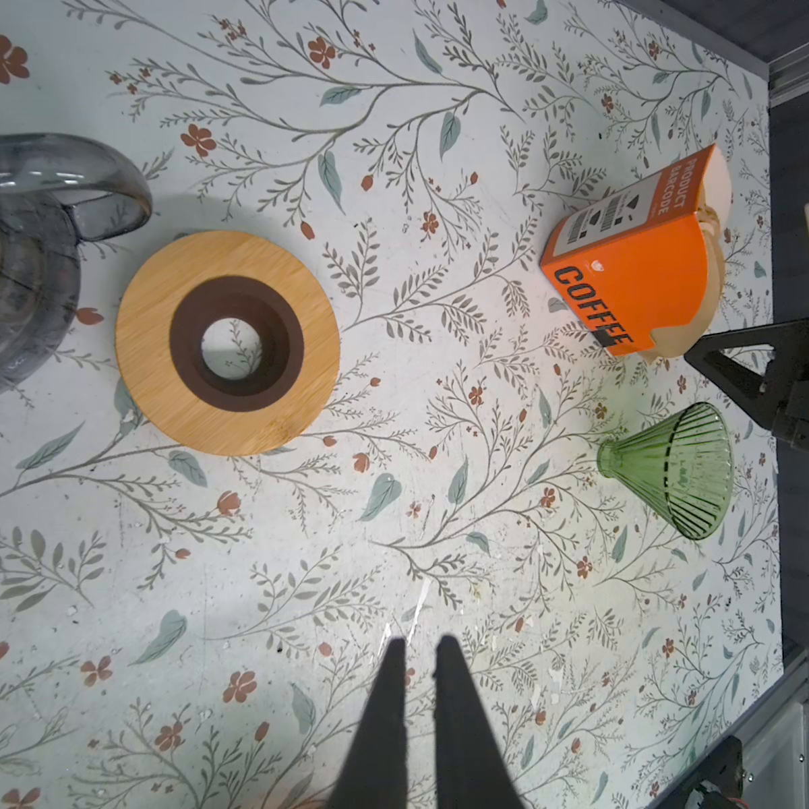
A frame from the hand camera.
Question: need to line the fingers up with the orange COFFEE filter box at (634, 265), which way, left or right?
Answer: Right.

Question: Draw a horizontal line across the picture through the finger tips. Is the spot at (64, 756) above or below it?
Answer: Below.

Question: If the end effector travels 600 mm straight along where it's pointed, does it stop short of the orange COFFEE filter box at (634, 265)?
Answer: No.

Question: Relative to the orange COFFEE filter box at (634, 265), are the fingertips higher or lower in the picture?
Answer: Lower.

